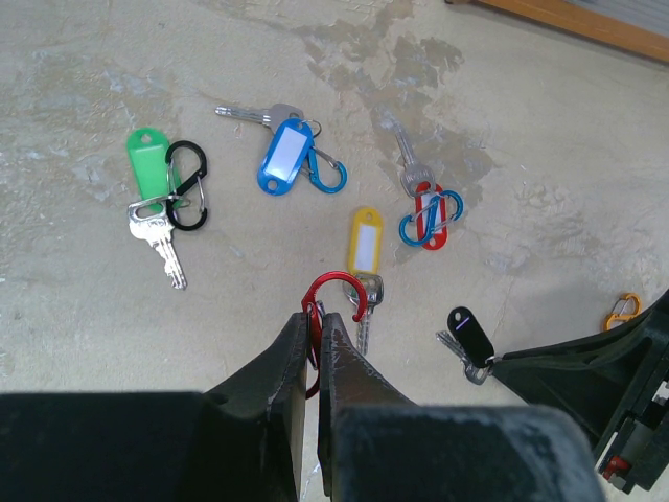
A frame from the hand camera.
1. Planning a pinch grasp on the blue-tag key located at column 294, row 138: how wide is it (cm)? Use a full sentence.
Width-wise, the blue-tag key located at column 294, row 138 comes in at 2.2 centimetres.
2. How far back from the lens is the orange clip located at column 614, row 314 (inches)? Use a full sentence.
The distance from the camera to the orange clip located at column 614, row 314 is 13.5 inches.
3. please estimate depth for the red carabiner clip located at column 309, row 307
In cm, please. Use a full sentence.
Measured from the camera, the red carabiner clip located at column 309, row 307 is 14.9 centimetres away.
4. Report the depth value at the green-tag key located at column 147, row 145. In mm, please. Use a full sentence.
The green-tag key located at column 147, row 145 appears at a camera distance of 224 millimetres.
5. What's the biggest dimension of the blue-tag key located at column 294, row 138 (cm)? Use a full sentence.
Taking its longest dimension, the blue-tag key located at column 294, row 138 measures about 4.9 centimetres.
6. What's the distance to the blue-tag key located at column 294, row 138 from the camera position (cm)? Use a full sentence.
The blue-tag key located at column 294, row 138 is at a depth of 24.5 centimetres.
